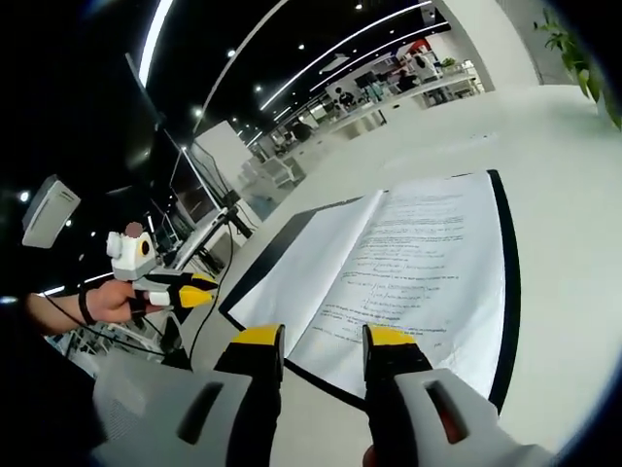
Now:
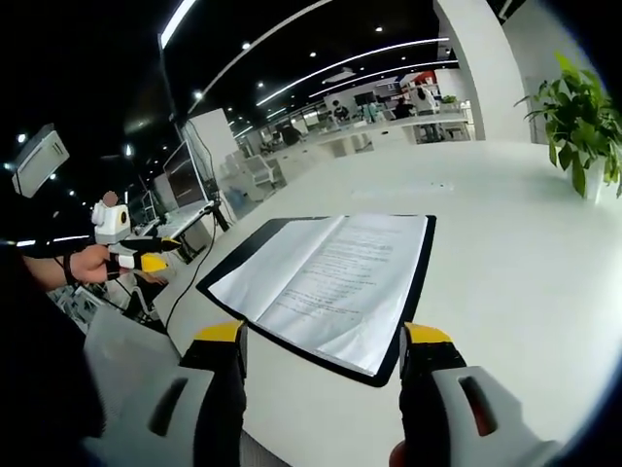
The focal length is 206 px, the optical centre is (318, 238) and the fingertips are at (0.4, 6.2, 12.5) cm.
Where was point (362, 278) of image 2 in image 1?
[434, 272]
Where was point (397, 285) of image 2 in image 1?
[490, 271]
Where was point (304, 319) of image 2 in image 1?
[359, 350]
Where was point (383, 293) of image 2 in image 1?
[475, 288]
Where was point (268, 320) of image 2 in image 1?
[306, 355]
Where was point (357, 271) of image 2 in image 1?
[424, 262]
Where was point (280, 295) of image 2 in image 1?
[317, 314]
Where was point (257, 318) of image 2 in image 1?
[288, 352]
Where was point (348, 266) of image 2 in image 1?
[409, 255]
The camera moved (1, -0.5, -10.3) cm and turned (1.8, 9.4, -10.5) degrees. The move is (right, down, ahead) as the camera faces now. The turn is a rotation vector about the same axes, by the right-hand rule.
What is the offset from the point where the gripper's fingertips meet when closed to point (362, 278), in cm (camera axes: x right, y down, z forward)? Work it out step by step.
Match in image 1: (434, 272)
Lens distortion: too large to triangulate
Depth by eye ≈ 28.1 cm
Right of the camera ≈ 6.1 cm
Down from the camera ≈ 5.7 cm
Offset = (right, down, depth) − fingertips = (6.1, 5.7, 28.1) − (0.4, 6.2, 12.5) = (5.7, -0.5, 15.6) cm
Between the fingers? no
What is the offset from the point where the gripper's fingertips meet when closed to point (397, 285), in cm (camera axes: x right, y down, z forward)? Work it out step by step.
Match in image 1: (490, 271)
Lens distortion: too large to triangulate
Depth by eye ≈ 24.5 cm
Right of the camera ≈ 10.2 cm
Down from the camera ≈ 6.1 cm
Offset = (right, down, depth) − fingertips = (10.2, 6.1, 24.5) − (0.4, 6.2, 12.5) = (9.8, -0.1, 12.0) cm
Between the fingers? no
